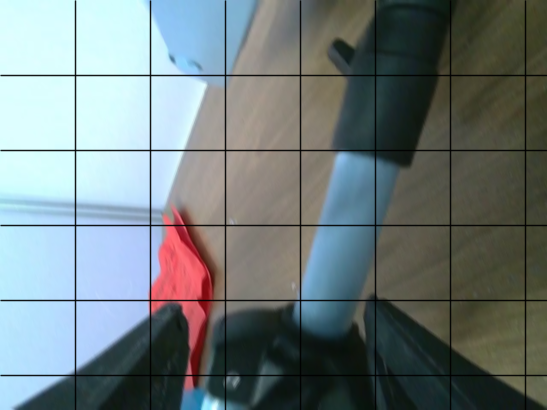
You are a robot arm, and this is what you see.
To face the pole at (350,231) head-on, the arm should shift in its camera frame up.
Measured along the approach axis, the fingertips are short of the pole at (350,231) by 1.7 cm.
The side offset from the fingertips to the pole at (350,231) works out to 2.3 cm to the right.
